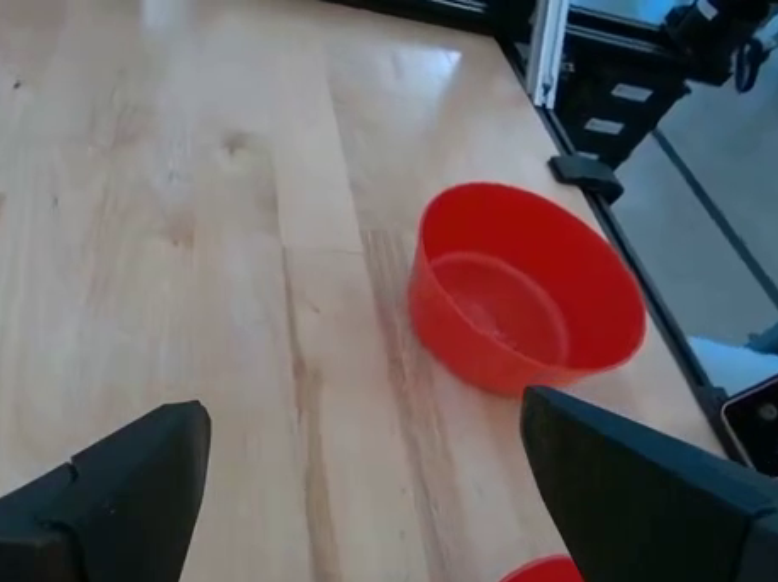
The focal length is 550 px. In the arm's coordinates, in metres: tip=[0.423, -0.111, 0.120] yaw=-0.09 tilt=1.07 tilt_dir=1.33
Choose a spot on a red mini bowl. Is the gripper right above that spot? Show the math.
Red mini bowl: pixel (527, 307)
Where the gripper would land: (250, 571)
Error right in the picture ≈ 0.145 m
Error up in the picture ≈ 0.147 m
Picture right, in the arm's axes = (cos(yaw), sin(yaw)) = (cos(-0.09), sin(-0.09)) = (0.996, -0.090)
Picture up, in the arm's axes = (-sin(yaw), cos(yaw)) = (0.090, 0.996)
Move = error right * picture right + error up * picture up = 0.145 * (0.996, -0.090) + 0.147 * (0.090, 0.996) = (0.158, 0.133) m
Goal = tip + move = (0.423, -0.111) + (0.158, 0.133) = (0.581, 0.022) m
Length of the move = sqrt(0.158^2 + 0.133^2) = 0.207 m
Lined up (within 0.02 m)? 0.207 >= 0.02, so no
